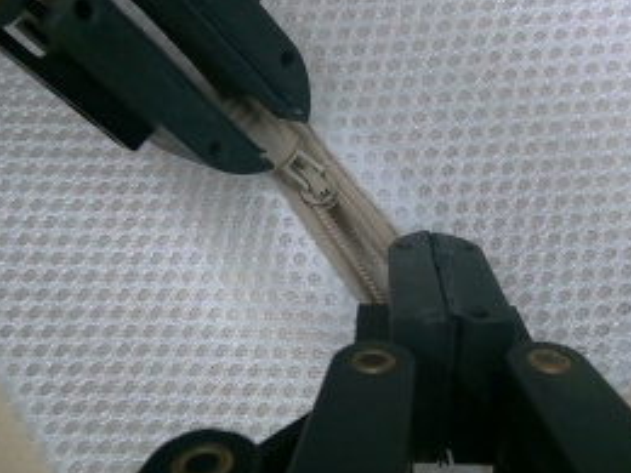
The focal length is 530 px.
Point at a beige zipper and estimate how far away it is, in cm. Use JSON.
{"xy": [353, 231], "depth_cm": 11.2}
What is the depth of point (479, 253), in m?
0.084
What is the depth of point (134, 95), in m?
0.077
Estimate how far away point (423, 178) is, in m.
0.115
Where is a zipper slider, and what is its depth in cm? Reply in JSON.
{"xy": [304, 173], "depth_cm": 11.3}
